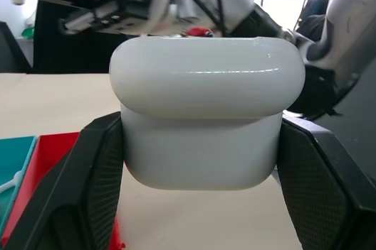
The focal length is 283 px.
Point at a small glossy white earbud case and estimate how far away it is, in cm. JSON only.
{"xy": [207, 109], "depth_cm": 7.4}
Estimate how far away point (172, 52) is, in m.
0.073
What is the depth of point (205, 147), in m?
0.084
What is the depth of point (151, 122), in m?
0.083
